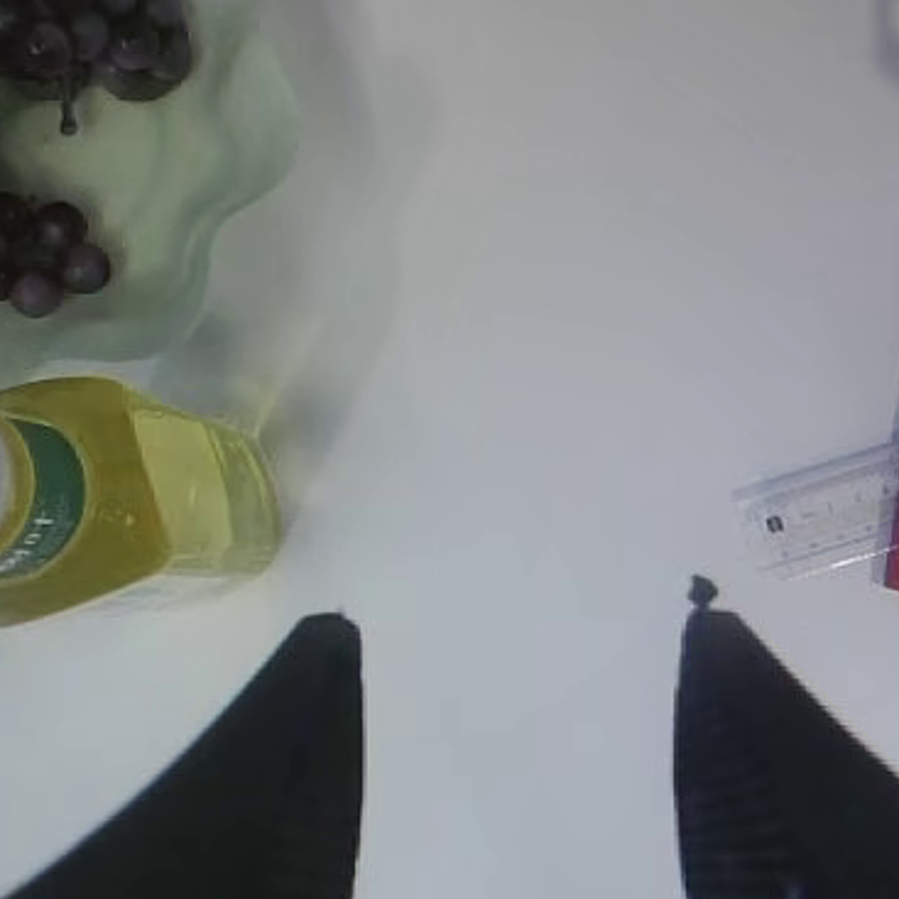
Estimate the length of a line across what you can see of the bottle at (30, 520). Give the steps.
True span ~ 6.0 cm
Edge pixels: (24, 385), (36, 617)
Span in pixels = sqrt((36 - 24)**2 + (617 - 385)**2) = 232 px
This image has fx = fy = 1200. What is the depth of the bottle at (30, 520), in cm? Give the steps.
Distance from the camera = focal length * true span / span in pixels = 1200 * 6.0 / 232 = 31.0 cm
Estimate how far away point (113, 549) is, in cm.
31.2
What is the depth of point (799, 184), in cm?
45.3
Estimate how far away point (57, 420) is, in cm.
30.7
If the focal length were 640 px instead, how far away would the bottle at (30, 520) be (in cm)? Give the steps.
Distance from the camera = focal length * true span / span in pixels = 640 * 6.0 / 232 = 16.6 cm
